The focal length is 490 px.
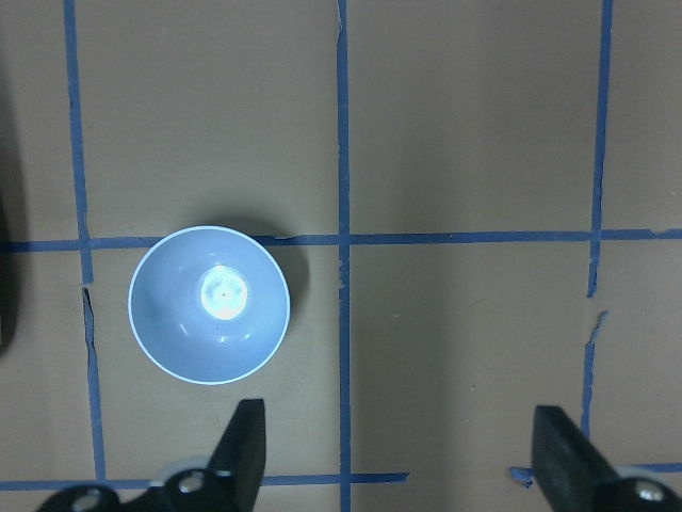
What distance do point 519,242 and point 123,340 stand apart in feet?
1.287

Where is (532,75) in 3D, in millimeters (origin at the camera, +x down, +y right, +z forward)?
(-168, 174, 455)

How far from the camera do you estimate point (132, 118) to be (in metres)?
0.452

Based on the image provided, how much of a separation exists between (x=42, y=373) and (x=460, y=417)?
16.20 inches

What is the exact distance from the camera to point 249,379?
0.484 metres

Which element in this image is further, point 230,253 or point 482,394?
point 482,394

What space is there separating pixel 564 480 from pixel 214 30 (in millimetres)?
447

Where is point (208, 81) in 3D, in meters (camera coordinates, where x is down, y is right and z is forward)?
(-0.160, -0.123, 0.449)

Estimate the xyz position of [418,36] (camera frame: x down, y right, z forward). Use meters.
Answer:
(-0.201, 0.068, 0.449)

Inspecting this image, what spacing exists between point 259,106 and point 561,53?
0.281 metres

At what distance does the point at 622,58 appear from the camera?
1.492 ft

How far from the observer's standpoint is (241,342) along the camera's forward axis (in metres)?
0.459

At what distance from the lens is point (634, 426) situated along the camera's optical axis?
0.496m

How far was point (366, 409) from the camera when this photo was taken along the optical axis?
48.8 cm

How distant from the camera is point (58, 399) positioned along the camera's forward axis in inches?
18.94

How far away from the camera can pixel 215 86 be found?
0.450m

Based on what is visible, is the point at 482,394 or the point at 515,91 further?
the point at 482,394

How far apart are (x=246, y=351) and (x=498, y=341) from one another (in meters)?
0.241

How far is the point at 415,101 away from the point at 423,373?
259mm

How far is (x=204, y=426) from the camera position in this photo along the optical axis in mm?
488
